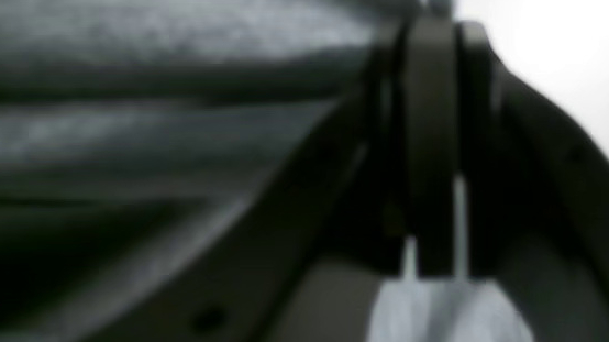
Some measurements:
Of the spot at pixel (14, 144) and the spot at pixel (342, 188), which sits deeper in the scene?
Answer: the spot at pixel (14, 144)
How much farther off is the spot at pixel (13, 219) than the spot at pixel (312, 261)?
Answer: 0.095 meters
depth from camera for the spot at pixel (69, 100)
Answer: 0.166 meters
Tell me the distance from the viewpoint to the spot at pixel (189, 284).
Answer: 0.069 meters
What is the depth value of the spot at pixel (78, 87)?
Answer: 0.165 meters
